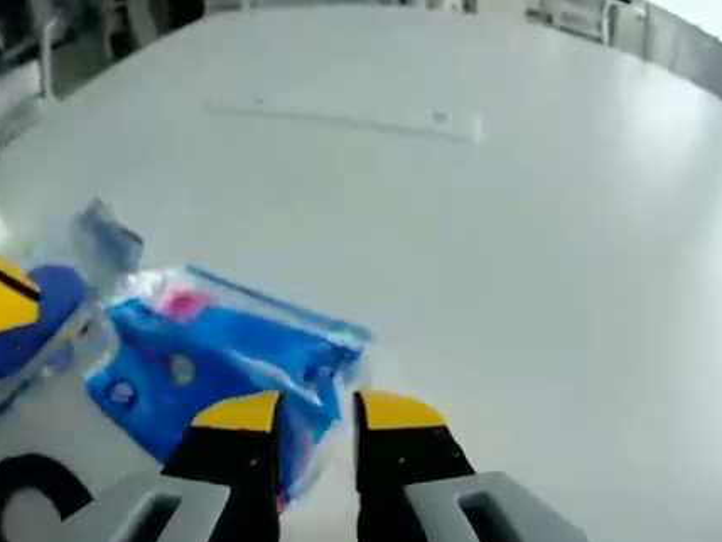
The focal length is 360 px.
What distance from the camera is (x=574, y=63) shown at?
455 mm

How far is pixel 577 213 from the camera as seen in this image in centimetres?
23.9

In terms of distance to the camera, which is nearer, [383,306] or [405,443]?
[405,443]

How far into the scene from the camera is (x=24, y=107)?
3.379 feet

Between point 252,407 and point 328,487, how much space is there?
0.253 ft

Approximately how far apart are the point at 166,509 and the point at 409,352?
0.143 meters

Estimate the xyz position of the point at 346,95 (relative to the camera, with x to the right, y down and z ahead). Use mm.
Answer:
(-11, -189, 353)

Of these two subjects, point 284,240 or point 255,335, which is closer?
point 255,335

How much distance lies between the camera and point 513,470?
0.139 metres

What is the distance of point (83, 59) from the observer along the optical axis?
274.7 cm

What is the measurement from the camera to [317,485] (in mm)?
139

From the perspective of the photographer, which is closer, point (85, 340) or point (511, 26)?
point (85, 340)

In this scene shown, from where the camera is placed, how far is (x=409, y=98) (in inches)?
13.62

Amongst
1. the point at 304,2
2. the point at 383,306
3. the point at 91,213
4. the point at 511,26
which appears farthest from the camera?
the point at 304,2

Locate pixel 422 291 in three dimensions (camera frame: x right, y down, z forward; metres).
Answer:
(0.035, 0.012, 0.203)

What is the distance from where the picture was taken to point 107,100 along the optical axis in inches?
16.52

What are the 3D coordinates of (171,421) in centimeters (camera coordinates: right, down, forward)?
(-9.0, 7.8, 14.8)

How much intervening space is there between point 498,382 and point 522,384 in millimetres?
14

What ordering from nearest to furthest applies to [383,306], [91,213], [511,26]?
[383,306] → [91,213] → [511,26]

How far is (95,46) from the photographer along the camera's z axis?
279.0cm

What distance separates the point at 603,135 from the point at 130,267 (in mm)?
460

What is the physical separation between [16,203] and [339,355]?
0.418 meters

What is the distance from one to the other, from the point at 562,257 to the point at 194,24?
1.008m
